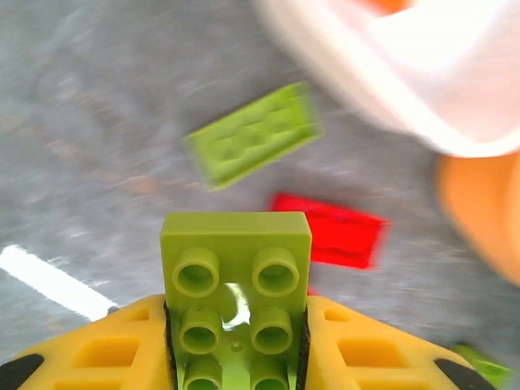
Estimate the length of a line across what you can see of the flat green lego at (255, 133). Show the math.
Physical size ≈ 3.3 cm
Opposite edges: (242, 106), (270, 162)
Apparent size = √((270 − 242)² + (162 − 106)²) = 63 px
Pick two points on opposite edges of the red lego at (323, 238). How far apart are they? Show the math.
Physical size ≈ 3.4 cm
Opposite edges: (318, 262), (332, 204)
Apparent size = √((332 − 318)² + (262 − 204)²) = 60 px
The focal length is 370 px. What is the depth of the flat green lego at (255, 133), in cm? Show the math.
Depth = focal length × physical size / apparent size = 370 × 3.3 / 63 = 19.4 cm
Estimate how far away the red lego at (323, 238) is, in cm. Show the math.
Depth = focal length × physical size / apparent size = 370 × 3.4 / 60 = 21.0 cm
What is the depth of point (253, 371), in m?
0.08
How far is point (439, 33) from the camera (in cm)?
21.8
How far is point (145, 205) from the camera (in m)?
0.19
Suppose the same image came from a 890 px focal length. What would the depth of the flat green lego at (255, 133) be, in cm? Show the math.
Depth = focal length × physical size / apparent size = 890 × 3.3 / 63 = 46.6 cm
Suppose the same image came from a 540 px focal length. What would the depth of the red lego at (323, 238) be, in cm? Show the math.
Depth = focal length × physical size / apparent size = 540 × 3.4 / 60 = 30.6 cm
